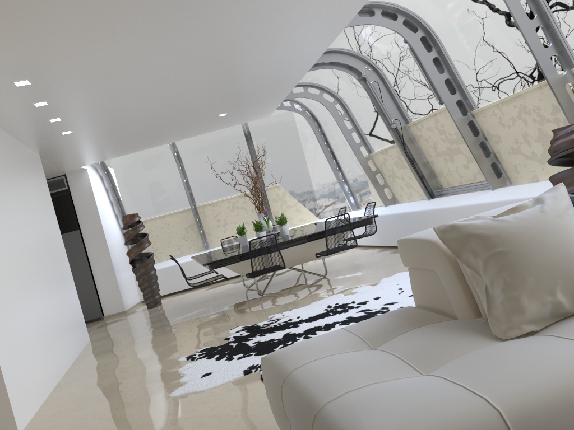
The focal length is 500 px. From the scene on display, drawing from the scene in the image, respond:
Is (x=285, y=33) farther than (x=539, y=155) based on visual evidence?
No

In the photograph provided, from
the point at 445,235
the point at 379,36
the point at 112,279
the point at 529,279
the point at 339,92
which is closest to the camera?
the point at 529,279

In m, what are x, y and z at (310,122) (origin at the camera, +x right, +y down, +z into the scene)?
(0.49, -1.91, 10.30)

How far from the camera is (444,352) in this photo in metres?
1.91

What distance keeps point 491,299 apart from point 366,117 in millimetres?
6916

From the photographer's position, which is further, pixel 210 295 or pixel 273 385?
pixel 210 295

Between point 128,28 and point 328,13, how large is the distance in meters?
1.93

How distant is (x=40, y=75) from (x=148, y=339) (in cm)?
344

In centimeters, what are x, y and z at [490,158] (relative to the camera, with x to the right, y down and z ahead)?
(252, -70, 617)

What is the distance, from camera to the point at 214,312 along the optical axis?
7086 mm

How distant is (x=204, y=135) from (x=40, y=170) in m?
3.69

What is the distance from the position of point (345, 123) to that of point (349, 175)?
1.50m

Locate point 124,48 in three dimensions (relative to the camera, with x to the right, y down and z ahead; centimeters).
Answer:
(-144, -147, 440)

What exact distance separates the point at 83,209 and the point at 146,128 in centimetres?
294

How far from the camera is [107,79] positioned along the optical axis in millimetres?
5039

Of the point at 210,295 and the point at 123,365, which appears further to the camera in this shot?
the point at 210,295

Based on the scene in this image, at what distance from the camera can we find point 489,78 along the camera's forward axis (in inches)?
222

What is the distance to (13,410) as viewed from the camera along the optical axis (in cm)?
386

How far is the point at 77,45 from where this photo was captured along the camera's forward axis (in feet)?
13.4

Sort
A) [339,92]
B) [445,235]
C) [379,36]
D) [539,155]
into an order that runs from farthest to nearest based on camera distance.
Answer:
[339,92], [379,36], [539,155], [445,235]

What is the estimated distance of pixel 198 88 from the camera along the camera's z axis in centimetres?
620

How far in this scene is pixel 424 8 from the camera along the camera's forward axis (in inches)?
227

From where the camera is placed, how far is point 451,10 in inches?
218
